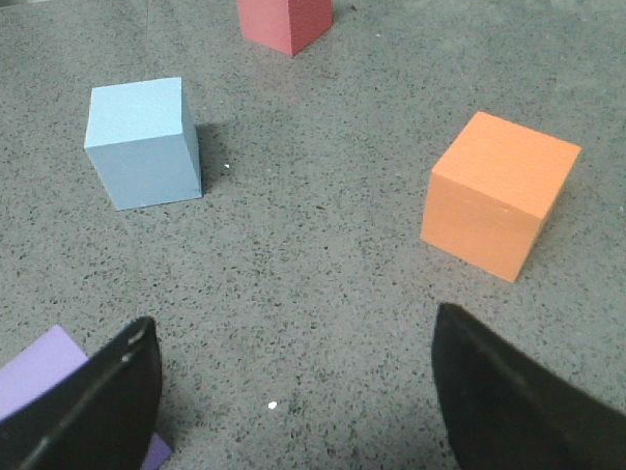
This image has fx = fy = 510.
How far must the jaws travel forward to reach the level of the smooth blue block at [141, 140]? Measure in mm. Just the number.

210

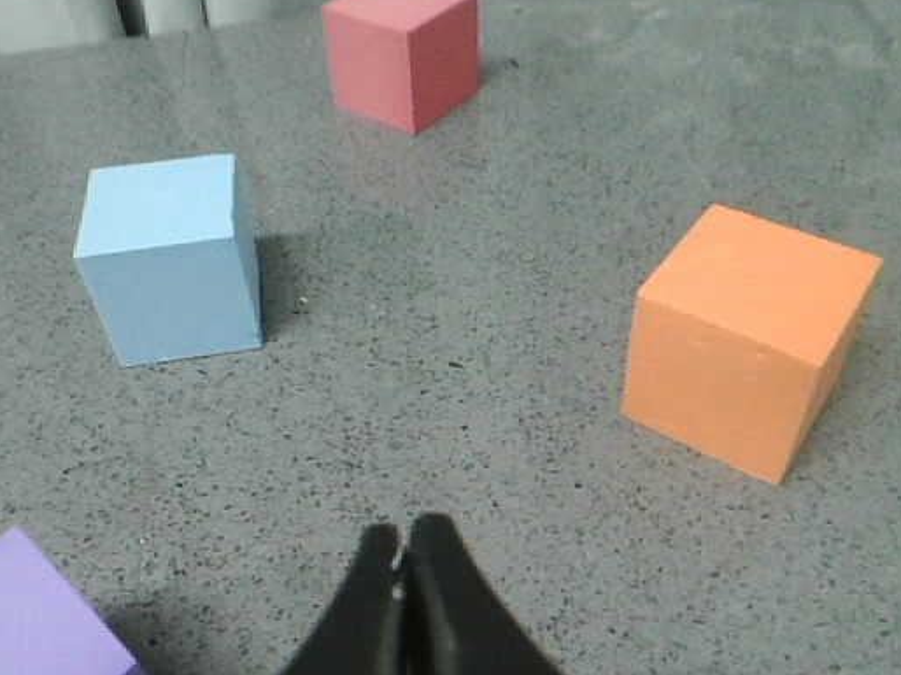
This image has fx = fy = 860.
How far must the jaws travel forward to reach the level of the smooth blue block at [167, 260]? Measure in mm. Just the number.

223

